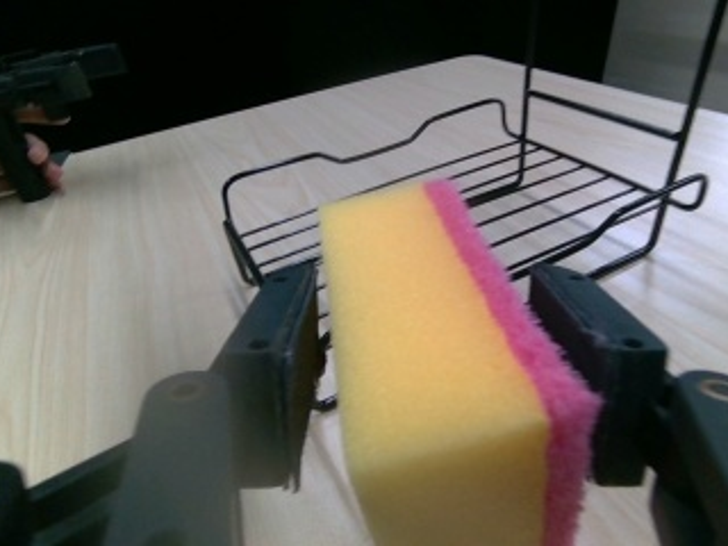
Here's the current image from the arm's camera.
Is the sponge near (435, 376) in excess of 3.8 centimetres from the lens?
yes
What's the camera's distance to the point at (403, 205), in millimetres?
~105 millimetres
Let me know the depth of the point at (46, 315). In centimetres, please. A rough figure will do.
~29 centimetres
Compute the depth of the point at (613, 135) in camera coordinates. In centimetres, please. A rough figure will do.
~38 centimetres
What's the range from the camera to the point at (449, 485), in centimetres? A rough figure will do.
~6 centimetres
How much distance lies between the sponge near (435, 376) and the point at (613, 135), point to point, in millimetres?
~385 millimetres
